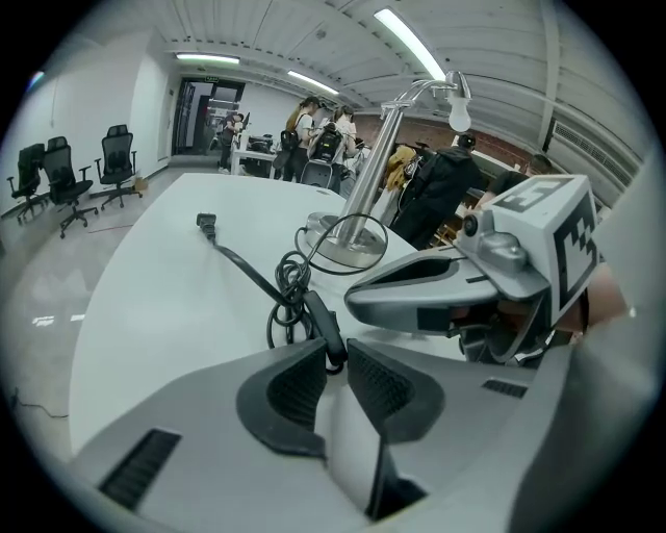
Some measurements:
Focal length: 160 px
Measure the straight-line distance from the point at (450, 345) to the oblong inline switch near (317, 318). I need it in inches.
7.3 in
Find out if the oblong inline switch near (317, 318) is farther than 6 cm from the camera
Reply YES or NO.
YES
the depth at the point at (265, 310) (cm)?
13.2 cm
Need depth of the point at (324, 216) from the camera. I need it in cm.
27.3 cm
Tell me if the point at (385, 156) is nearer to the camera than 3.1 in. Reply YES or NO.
NO
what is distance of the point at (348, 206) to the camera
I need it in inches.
9.2 in
